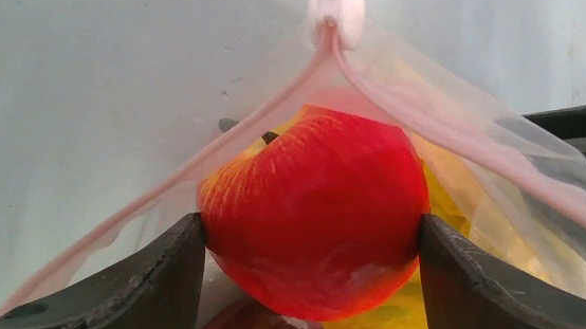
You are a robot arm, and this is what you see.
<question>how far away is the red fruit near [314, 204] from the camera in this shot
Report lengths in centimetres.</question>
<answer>13 centimetres.</answer>
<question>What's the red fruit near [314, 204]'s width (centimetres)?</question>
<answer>7 centimetres.</answer>
